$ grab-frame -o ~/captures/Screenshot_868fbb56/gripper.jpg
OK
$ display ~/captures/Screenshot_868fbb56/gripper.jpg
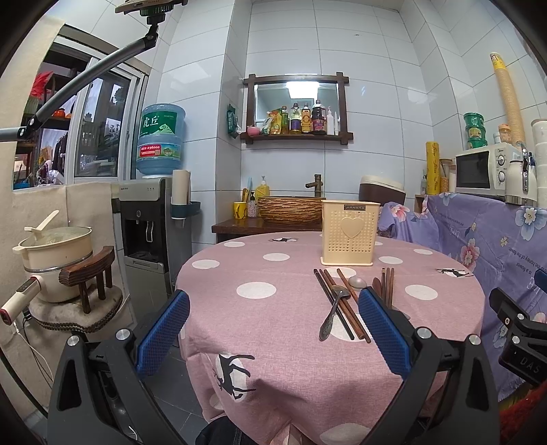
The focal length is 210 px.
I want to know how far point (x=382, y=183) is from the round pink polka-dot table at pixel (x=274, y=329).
Roughly 1.138 metres.

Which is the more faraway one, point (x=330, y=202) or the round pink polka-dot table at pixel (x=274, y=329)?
Point (x=330, y=202).

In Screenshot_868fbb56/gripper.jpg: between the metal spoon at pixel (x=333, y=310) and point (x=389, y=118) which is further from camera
Point (x=389, y=118).

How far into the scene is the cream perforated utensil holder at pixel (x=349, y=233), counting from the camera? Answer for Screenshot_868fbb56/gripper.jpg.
Roughly 0.472 metres.

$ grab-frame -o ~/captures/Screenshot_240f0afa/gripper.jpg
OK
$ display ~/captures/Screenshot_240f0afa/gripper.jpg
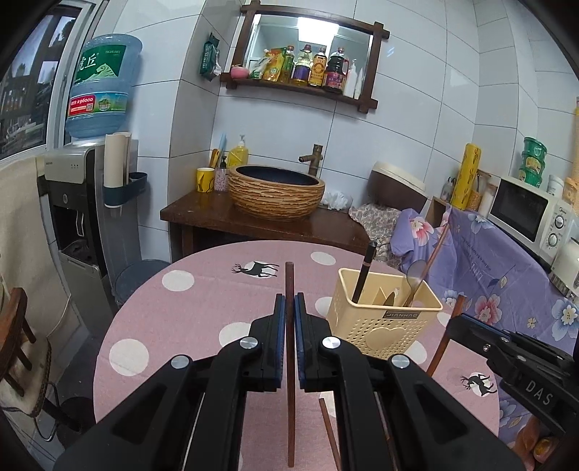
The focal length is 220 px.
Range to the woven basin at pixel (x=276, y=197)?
Roughly 0.704 metres.

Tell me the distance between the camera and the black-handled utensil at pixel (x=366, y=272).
Roughly 0.190 metres.

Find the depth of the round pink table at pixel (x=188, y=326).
Roughly 0.322 metres.

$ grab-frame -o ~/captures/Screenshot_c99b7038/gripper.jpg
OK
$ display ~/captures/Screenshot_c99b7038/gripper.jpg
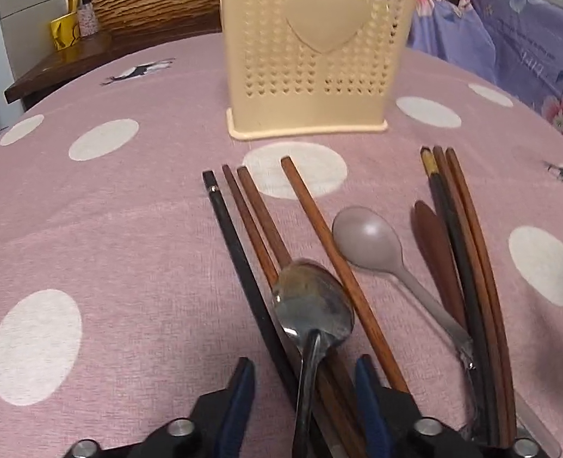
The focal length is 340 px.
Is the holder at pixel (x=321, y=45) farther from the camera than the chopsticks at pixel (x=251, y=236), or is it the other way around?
The holder.

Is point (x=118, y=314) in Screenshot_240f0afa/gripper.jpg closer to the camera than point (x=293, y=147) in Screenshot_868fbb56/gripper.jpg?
Yes.

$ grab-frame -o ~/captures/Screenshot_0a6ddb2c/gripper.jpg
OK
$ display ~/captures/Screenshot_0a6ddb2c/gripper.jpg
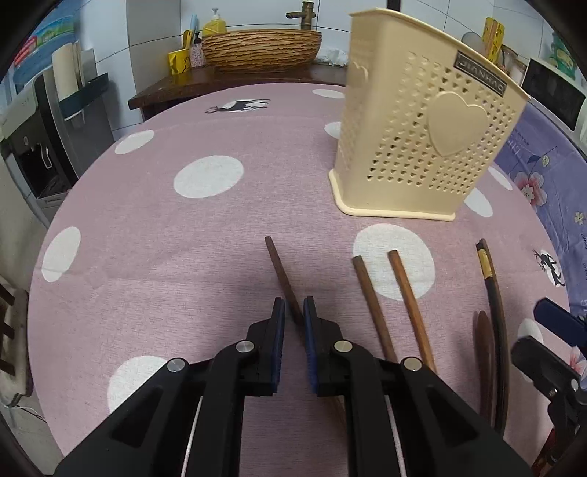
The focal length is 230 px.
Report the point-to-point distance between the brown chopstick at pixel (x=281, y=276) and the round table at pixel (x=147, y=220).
Roughly 0.128 metres.

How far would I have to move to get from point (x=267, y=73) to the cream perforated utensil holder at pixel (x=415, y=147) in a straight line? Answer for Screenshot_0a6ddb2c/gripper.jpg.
Roughly 0.571 metres.

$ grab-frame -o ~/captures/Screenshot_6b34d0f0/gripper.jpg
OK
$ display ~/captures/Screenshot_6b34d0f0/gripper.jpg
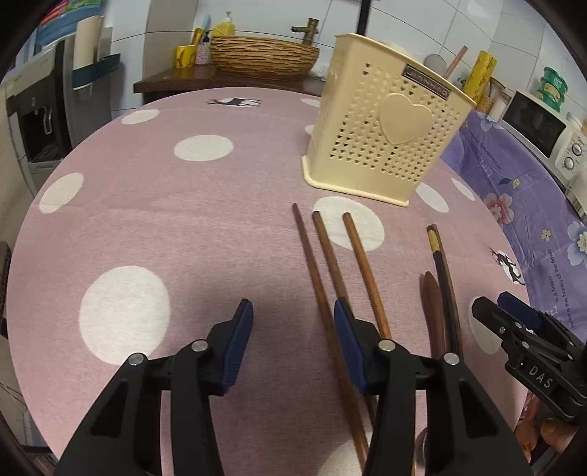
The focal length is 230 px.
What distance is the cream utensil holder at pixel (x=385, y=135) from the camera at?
Roughly 0.174 metres.

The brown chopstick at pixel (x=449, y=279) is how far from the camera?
Roughly 0.174 metres.

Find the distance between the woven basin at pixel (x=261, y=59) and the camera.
Roughly 0.473 metres.

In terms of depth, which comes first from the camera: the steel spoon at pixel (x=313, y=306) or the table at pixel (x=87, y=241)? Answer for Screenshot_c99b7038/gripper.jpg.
The steel spoon.

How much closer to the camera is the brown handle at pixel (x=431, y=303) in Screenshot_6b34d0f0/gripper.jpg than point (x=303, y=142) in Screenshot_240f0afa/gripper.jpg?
0.859 metres.

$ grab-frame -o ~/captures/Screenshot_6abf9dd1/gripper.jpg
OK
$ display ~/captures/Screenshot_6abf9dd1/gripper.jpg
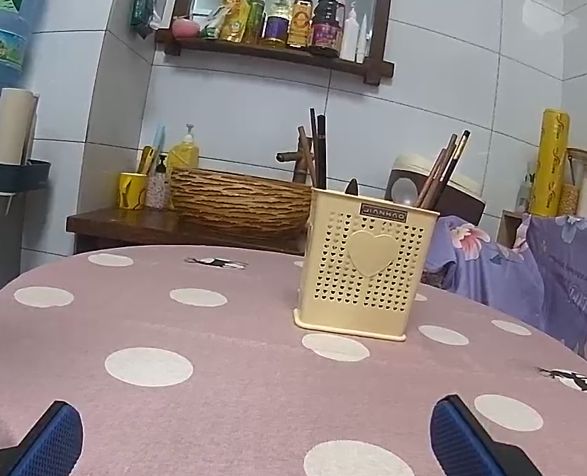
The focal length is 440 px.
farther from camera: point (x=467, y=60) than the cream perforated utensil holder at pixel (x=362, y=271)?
Yes.

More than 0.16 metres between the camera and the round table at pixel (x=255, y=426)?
Yes.

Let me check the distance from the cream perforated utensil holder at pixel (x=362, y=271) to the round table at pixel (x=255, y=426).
Roughly 0.243 metres.

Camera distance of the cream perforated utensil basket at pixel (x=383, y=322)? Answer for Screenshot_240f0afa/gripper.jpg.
Roughly 0.232 metres.

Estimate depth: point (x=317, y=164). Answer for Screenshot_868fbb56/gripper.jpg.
Roughly 1.362 metres.

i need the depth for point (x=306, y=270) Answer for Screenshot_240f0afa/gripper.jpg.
Roughly 0.539 metres.

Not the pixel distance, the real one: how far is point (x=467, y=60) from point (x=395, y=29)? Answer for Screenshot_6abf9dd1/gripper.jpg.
Roughly 0.278 metres.

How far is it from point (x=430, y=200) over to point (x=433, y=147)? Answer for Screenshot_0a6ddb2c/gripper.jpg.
Roughly 0.060 metres.

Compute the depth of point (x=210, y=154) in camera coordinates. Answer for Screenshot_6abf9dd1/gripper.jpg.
Roughly 1.381 metres.

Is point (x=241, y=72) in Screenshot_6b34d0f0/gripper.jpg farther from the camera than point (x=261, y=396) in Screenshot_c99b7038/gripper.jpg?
Yes.

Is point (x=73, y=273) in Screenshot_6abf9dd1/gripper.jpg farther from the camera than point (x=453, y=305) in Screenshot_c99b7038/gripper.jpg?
Yes.

